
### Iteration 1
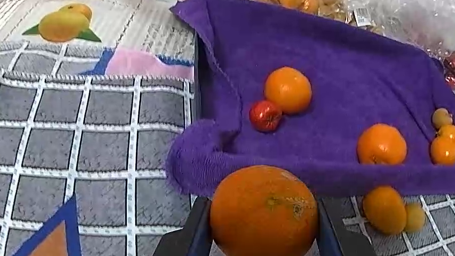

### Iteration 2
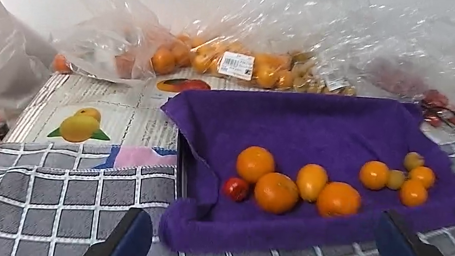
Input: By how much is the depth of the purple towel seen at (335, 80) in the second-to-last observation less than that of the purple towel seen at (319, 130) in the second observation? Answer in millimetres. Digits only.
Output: 92
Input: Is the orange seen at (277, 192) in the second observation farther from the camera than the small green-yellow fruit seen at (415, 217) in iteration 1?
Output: Yes
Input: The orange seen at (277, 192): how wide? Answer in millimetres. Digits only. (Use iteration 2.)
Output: 43
